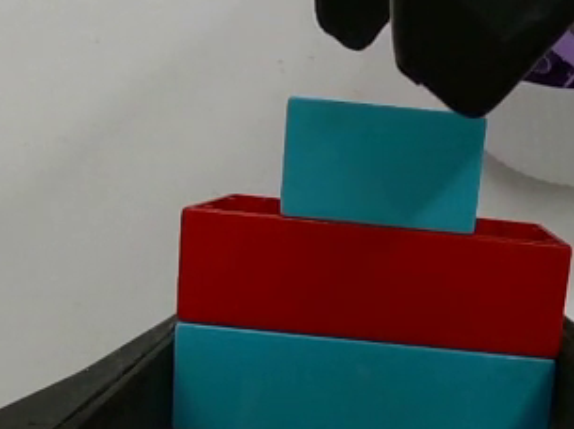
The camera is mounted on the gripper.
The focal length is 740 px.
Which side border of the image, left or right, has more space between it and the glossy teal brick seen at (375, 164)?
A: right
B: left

B

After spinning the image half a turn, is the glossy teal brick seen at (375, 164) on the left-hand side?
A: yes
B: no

A

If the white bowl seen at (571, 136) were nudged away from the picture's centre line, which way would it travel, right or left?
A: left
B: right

B

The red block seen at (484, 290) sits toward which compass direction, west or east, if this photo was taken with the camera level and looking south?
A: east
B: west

B

